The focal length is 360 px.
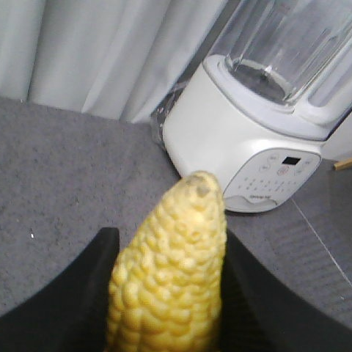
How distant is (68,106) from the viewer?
0.59m

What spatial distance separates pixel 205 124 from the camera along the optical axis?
1.689 ft

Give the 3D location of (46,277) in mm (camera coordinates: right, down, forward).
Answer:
(-129, 100, 365)

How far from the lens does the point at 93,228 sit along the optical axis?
437 mm

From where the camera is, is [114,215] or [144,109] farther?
[144,109]

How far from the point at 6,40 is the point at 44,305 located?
50.2 cm

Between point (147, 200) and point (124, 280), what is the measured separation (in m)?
0.43

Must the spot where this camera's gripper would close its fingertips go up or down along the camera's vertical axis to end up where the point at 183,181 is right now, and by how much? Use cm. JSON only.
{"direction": "up", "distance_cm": 2.5}

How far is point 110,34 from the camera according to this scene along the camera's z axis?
20.90 inches

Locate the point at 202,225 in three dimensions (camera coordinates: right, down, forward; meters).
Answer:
(0.007, 0.013, 0.091)

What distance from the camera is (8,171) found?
439 millimetres

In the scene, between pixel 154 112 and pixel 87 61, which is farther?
pixel 154 112

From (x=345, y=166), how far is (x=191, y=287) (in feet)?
3.11

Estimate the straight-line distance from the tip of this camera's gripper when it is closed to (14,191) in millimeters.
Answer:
354

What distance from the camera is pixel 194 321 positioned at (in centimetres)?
6.9

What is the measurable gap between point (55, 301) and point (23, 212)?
366 mm

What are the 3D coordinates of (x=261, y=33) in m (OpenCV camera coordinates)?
(0.129, -0.216, 0.551)

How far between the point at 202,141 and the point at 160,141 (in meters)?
0.12

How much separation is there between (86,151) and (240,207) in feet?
0.81

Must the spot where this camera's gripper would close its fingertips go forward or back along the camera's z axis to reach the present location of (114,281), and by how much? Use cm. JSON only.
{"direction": "back", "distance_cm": 3.5}

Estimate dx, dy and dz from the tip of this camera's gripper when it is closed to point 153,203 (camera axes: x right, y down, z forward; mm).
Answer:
(-29, 13, 397)

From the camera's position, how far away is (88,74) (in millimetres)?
568

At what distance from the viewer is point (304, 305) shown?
2.99 inches

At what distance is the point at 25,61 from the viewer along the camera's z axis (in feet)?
1.67

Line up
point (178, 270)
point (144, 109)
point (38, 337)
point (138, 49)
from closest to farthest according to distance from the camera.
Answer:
point (38, 337), point (178, 270), point (138, 49), point (144, 109)

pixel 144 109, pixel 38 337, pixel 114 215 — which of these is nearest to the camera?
pixel 38 337

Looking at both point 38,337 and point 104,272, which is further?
point 104,272
